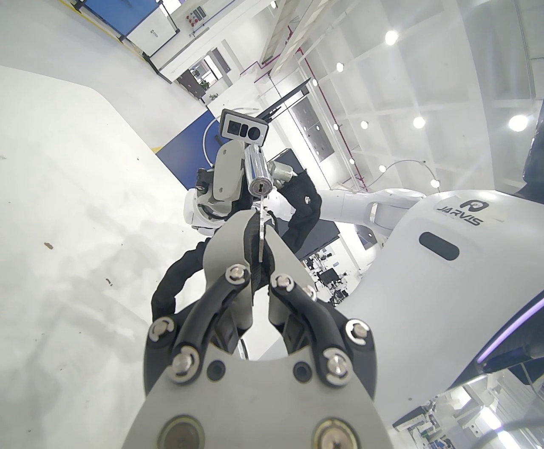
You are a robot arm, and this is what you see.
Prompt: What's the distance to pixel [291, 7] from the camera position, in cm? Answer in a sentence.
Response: From the lens, pixel [291, 7] is about 426.3cm away.

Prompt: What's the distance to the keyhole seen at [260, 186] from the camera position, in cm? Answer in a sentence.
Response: From the lens, the keyhole seen at [260, 186] is about 15.2cm away.

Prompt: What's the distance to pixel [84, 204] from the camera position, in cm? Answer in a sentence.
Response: From the lens, pixel [84, 204] is about 30.8cm away.

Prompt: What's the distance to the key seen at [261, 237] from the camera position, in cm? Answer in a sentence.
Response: From the lens, the key seen at [261, 237] is about 11.6cm away.

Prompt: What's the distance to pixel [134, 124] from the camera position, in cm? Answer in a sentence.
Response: From the lens, pixel [134, 124] is about 218.7cm away.

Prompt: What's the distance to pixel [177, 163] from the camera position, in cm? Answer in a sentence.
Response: From the lens, pixel [177, 163] is about 112.7cm away.

